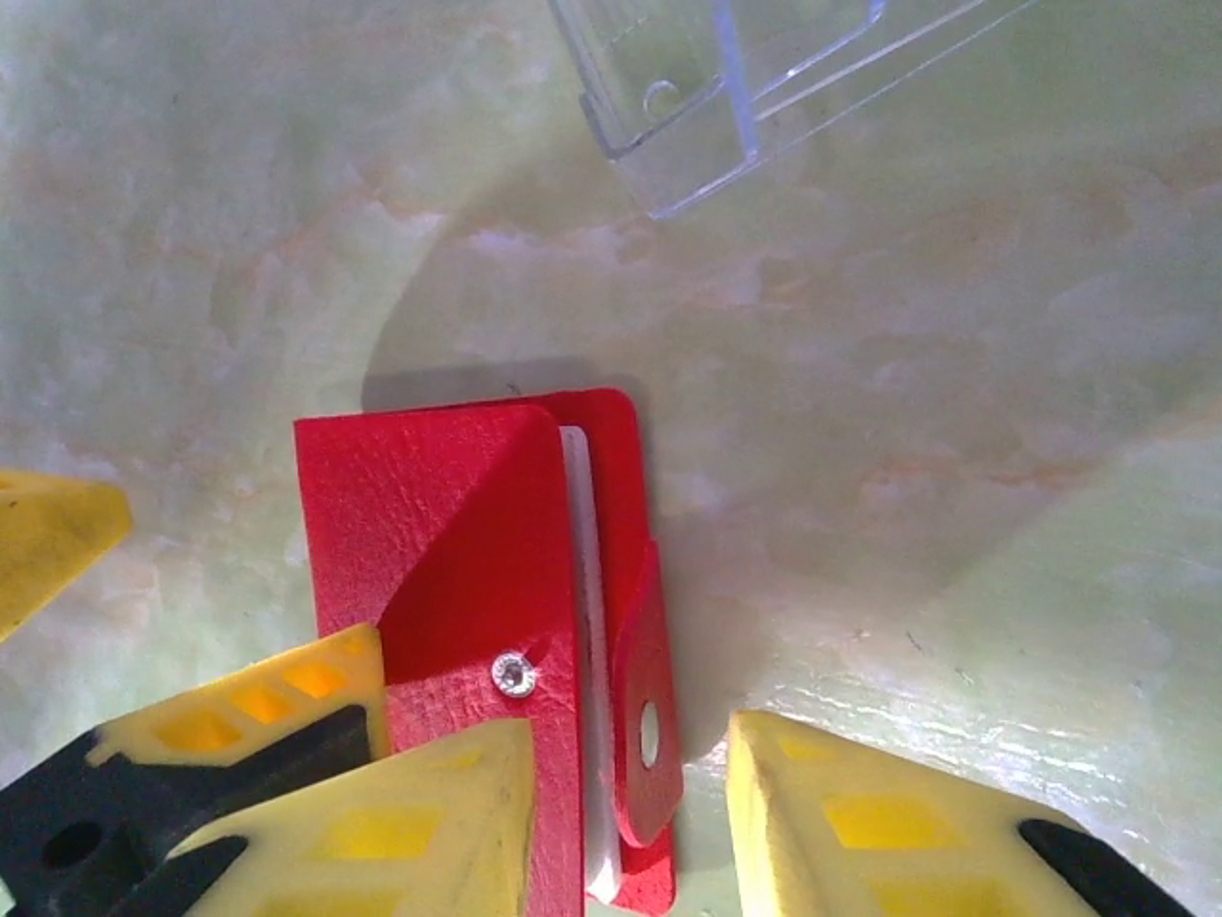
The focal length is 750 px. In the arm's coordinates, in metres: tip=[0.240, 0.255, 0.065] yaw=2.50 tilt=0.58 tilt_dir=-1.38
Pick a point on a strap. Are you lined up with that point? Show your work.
Strap: pixel (646, 650)
Spot straight below the gripper: (751, 635)
Offset right in the picture ~ -0.017 m
Offset up in the picture ~ -0.002 m
Picture right, in the arm's axes = (cos(yaw), sin(yaw)) = (cos(2.50), sin(2.50)) = (-0.801, 0.598)
Picture up, in the arm's axes = (-sin(yaw), cos(yaw)) = (-0.598, -0.801)
Move = offset right * picture right + offset up * picture up = -0.017 * (-0.801, 0.598) + (-0.002) * (-0.598, -0.801) = (0.015, -0.009) m
Goal = tip + move = (0.240, 0.255) + (0.015, -0.009) = (0.255, 0.246) m
Distance to move = sqrt(0.015**2 + (-0.009)**2) = 0.017 m
Lined up (within 0.02 m)? 0.017 < 0.02, so yes
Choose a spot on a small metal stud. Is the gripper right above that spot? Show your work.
Small metal stud: pixel (508, 671)
Spot straight below the gripper: (751, 635)
Offset right in the picture ~ -0.045 m
Offset up in the picture ~ -0.007 m
Picture right, in the arm's axes = (cos(yaw), sin(yaw)) = (cos(2.50), sin(2.50)) = (-0.801, 0.598)
Picture up, in the arm's axes = (-sin(yaw), cos(yaw)) = (-0.598, -0.801)
Move = offset right * picture right + offset up * picture up = -0.045 * (-0.801, 0.598) + (-0.007) * (-0.598, -0.801) = (0.040, -0.021) m
Goal = tip + move = (0.240, 0.255) + (0.040, -0.021) = (0.280, 0.234) m
Distance to move = sqrt(0.040**2 + (-0.021)**2) = 0.045 m
Lined up (within 0.02 m)? 0.045 >= 0.02, so no
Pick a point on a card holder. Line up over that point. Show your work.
Card holder: pixel (449, 545)
Spot straight below the gripper: (751, 635)
Offset right in the picture ~ -0.058 m
Offset up in the picture ~ 0.017 m
Picture right, in the arm's axes = (cos(yaw), sin(yaw)) = (cos(2.50), sin(2.50)) = (-0.801, 0.598)
Picture up, in the arm's axes = (-sin(yaw), cos(yaw)) = (-0.598, -0.801)
Move = offset right * picture right + offset up * picture up = -0.058 * (-0.801, 0.598) + 0.017 * (-0.598, -0.801) = (0.036, -0.048) m
Goal = tip + move = (0.240, 0.255) + (0.036, -0.048) = (0.276, 0.207) m
Distance to move = sqrt(0.036**2 + (-0.048)**2) = 0.060 m
Lined up before the move (within 0.02 m)? 0.060 >= 0.02, so no
